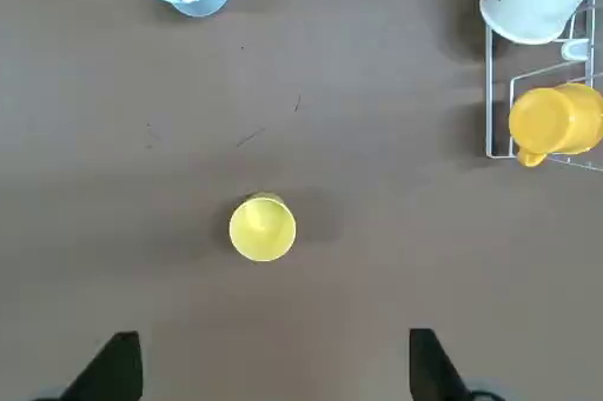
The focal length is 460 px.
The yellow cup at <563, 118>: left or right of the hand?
Right, judging by the image.
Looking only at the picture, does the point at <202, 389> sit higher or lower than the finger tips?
The point at <202, 389> is lower in the picture.
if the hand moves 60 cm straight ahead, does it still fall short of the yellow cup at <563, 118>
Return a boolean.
False
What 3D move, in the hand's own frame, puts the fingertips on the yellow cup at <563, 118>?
You'd move 25.2 cm right, 7.4 cm up and 28.4 cm forward.
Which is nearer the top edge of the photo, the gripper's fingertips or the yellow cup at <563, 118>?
The yellow cup at <563, 118> is closer to the top edge than the gripper's fingertips.
